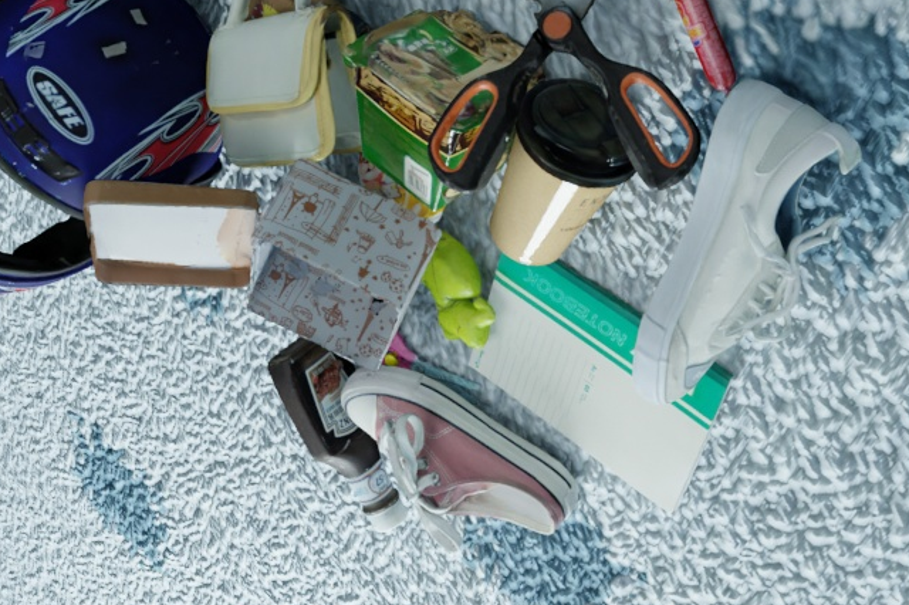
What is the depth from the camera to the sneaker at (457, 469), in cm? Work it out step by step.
Edge pixels: (342, 387), (552, 533)
Actual span across the line of sight ~ 22.0 cm
Span in pixels = sqrt((552 - 342)**2 + (533 - 387)**2) = 256 px
Focal length ~ 1300 px
Distance = focal length * actual span / span in pixels = 1300 * 22.0 / 256 = 111.7 cm
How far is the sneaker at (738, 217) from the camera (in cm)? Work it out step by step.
Edge pixels: (804, 104), (660, 404)
Actual span across the line of sight ~ 21.6 cm
Span in pixels = sqrt((804 - 660)**2 + (404 - 104)**2) = 333 px
Distance = focal length * actual span / span in pixels = 1300 * 21.6 / 333 = 84.3 cm
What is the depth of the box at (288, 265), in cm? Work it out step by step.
Edge pixels: (88, 184), (415, 290)
Actual span across the line of sight ~ 27.3 cm
Span in pixels = sqrt((415 - 88)**2 + (290 - 184)**2) = 344 px
Distance = focal length * actual span / span in pixels = 1300 * 27.3 / 344 = 103.2 cm
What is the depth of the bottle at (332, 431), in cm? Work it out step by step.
Edge pixels: (297, 339), (382, 532)
Actual span across the line of sight ~ 19.7 cm
Span in pixels = sqrt((382 - 297)**2 + (532 - 339)**2) = 211 px
Distance = focal length * actual span / span in pixels = 1300 * 19.7 / 211 = 121.4 cm
